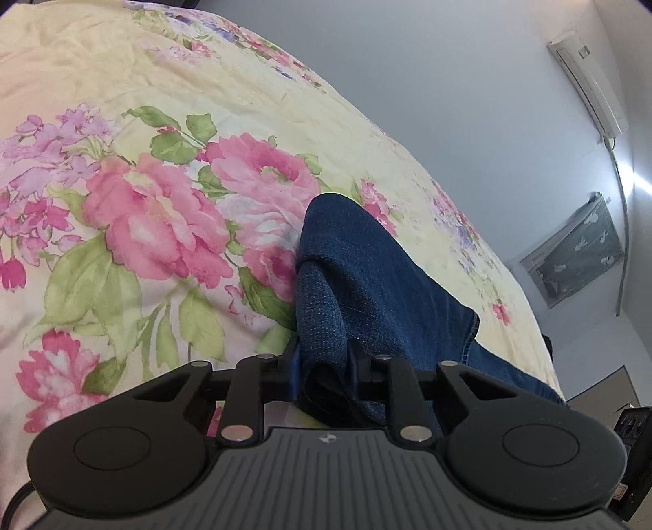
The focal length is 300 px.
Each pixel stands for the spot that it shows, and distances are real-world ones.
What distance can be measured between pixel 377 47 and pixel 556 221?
1.992 metres

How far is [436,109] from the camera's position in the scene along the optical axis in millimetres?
1705

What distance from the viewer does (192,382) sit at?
81 mm

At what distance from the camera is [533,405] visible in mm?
61

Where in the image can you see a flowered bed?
[122, 101]

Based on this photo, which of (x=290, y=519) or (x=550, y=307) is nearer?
(x=290, y=519)

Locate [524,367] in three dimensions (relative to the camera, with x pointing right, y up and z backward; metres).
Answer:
(0.425, -0.204, -0.537)

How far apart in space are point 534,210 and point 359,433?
2639 millimetres

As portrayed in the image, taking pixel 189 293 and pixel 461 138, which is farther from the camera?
pixel 461 138

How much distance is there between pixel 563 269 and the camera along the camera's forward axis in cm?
228.9

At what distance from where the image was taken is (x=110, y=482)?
1.45 inches

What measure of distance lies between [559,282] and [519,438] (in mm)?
3241

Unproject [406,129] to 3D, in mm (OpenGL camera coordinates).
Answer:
(522, 952, -1816)

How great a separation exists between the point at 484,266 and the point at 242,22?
2093 mm

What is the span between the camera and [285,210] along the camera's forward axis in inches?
11.32

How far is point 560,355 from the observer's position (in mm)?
2759

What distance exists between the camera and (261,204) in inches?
10.54

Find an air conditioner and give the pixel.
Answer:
(587, 90)

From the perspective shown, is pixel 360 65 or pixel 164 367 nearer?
pixel 164 367
